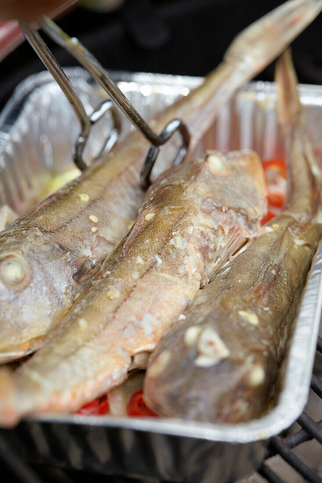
Depth estimate for the fish tail at (297, 144), please.
Answer: 17.7 inches.
Depth to the chopped garlic at (212, 345), please.
Answer: 11.6 inches.
Can you tell how far the metal grill bar at (299, 437) is from the camera?
Answer: 12.7 inches.
Given point (57, 354) and the tong handle at (119, 99), return the one closer to the camera.
Answer: Point (57, 354).
Order point (58, 275) and point (285, 115) by distance to the camera: which is closest?
Answer: Point (58, 275).
If you measured straight from the tong handle at (119, 99) to point (285, 115) with a ruler, what would you get?
Answer: 6.3 inches.
Say the depth of point (310, 217).
Answer: 15.3 inches.
